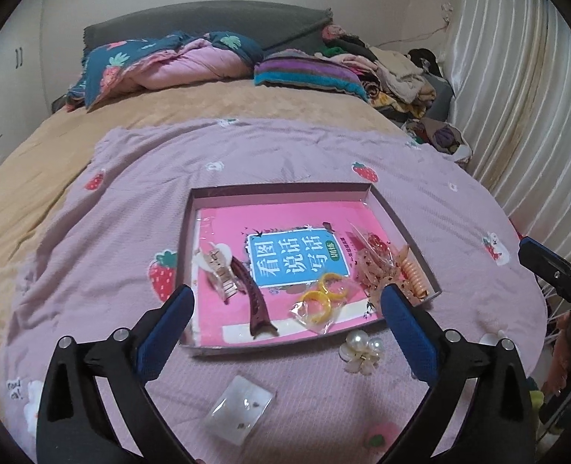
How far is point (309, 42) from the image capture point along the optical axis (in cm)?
143.2

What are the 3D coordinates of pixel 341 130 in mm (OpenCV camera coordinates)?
(167, -300, 622)

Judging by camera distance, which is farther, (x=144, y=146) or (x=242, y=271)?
(x=144, y=146)

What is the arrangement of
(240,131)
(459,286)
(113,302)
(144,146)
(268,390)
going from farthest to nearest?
1. (240,131)
2. (144,146)
3. (459,286)
4. (113,302)
5. (268,390)

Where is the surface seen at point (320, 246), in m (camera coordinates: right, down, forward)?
(0.048, 0.019, 0.311)

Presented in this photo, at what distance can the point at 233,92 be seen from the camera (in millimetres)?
820

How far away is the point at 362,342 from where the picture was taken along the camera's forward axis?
200 mm

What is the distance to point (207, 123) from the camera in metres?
0.520

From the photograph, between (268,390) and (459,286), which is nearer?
(268,390)

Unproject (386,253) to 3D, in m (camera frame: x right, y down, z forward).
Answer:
(0.132, 0.029, 0.279)

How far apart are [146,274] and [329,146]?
477 mm

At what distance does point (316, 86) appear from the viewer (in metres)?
0.979

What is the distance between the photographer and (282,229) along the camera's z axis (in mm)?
328

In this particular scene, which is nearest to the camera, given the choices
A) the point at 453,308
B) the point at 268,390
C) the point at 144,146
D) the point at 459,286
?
the point at 268,390

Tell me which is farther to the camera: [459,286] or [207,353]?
[459,286]

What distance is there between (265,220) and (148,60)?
3.418 ft

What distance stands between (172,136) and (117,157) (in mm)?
144

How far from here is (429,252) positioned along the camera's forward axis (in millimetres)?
327

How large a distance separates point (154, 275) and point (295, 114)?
0.648 meters

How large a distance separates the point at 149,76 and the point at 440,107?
6.697 feet

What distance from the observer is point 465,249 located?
0.341 meters

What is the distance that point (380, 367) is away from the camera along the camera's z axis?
205 millimetres

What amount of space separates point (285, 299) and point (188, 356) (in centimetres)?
12.5
